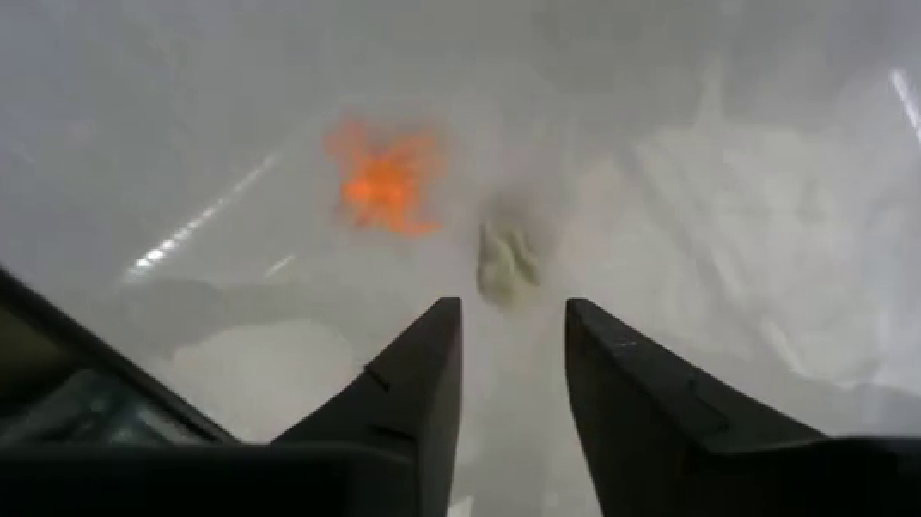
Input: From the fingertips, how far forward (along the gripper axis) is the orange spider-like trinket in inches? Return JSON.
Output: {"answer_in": 2}
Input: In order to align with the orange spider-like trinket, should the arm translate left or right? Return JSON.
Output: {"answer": "left"}
